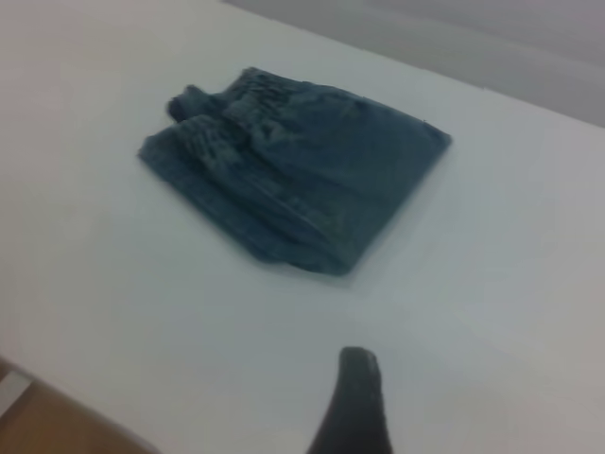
* **estimated depth of the spot at (444,62):** 0.83 m
* **spatial distance the spot at (519,119) to the spot at (346,229):** 0.30 m
* **deeper object, the spot at (519,119) vs the spot at (41,247):** the spot at (519,119)
